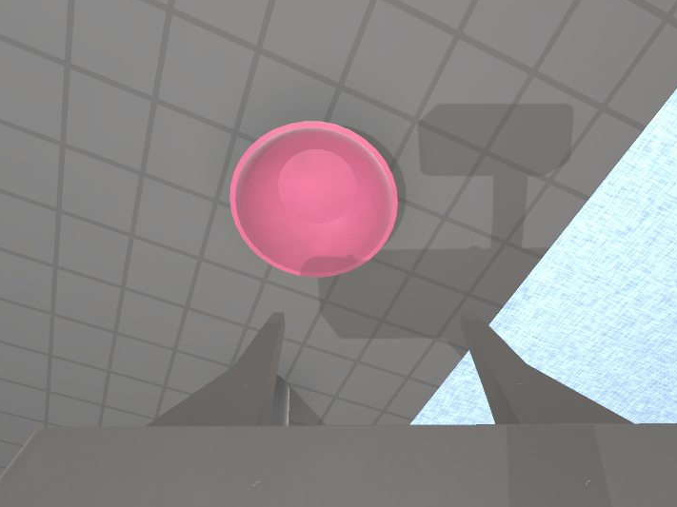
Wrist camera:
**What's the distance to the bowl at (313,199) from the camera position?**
roughly 25.5 centimetres

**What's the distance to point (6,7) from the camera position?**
roughly 20.7 centimetres

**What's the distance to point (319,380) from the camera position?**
roughly 34.5 centimetres

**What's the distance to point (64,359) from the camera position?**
roughly 33.6 centimetres

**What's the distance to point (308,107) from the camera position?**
roughly 23.0 centimetres

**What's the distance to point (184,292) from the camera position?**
roughly 29.9 centimetres

